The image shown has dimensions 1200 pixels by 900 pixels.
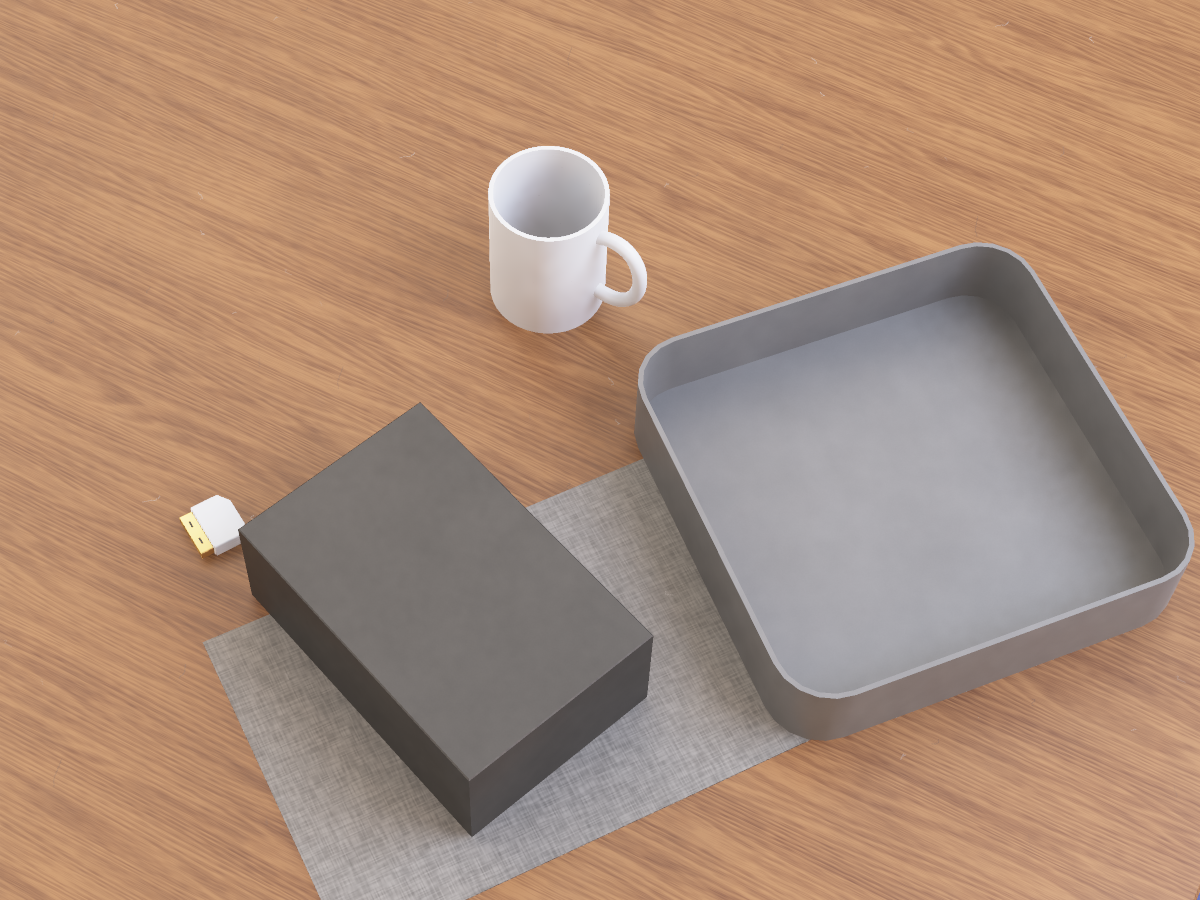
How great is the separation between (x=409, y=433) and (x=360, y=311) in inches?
7.17

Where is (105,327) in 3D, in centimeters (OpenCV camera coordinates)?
(-34.0, -8.4, 154.2)

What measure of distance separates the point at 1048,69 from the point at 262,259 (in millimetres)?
607

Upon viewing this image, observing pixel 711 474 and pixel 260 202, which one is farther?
pixel 260 202

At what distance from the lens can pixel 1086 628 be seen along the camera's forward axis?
1.403 meters

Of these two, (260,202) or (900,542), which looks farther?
(260,202)

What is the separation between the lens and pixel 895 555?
4.787 ft

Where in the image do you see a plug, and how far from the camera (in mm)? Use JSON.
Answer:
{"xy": [213, 526], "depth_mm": 1448}

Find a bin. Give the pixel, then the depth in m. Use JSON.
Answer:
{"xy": [906, 488], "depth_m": 1.487}

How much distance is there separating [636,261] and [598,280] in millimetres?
54

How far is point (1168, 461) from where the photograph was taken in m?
1.509

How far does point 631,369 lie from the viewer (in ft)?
5.040

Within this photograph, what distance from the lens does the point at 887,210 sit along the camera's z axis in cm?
161.6

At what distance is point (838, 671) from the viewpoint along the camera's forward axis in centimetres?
141.3

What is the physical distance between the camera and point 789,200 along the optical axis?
1.618m

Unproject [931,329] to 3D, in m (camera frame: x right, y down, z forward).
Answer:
(0.230, -0.084, 1.556)

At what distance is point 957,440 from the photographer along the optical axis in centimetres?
150.8

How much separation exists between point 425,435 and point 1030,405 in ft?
1.380

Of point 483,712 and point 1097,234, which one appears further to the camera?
point 1097,234
